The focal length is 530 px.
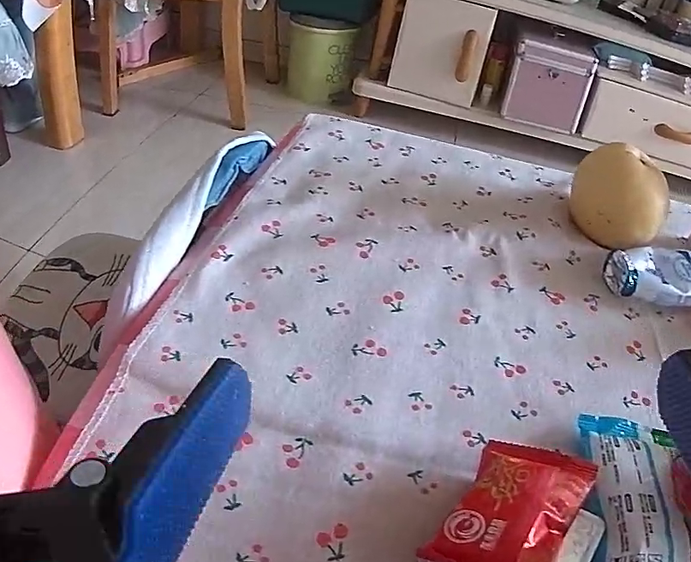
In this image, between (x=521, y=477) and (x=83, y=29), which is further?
(x=83, y=29)

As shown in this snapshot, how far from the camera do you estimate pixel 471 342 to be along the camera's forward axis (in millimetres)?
295

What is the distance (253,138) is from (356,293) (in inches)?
6.84

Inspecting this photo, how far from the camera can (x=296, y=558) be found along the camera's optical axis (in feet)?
0.643

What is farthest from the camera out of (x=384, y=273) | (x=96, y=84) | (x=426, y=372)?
(x=96, y=84)

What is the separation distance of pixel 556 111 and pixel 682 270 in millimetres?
1086

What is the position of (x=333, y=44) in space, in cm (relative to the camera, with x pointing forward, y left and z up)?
(139.6, 5.3, 66.6)

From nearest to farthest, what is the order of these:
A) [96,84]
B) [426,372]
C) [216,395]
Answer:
[216,395], [426,372], [96,84]

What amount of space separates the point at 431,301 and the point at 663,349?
0.515 feet

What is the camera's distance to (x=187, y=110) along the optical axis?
1.435 meters

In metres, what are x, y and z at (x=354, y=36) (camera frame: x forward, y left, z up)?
(1.397, -0.005, 0.696)

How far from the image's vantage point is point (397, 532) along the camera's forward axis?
20.8cm

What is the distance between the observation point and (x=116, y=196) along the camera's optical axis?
1.114 m

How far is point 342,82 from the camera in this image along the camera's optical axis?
1.493m

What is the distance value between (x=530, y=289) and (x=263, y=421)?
0.194 metres

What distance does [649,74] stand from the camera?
46.51 inches

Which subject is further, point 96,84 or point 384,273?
point 96,84

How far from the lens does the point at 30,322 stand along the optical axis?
50.1cm

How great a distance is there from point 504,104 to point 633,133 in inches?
14.99

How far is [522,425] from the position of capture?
0.832 feet

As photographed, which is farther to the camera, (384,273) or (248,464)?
(384,273)

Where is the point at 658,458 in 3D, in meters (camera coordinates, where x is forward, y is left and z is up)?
(0.218, -0.150, -0.095)

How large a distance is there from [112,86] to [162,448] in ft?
4.981
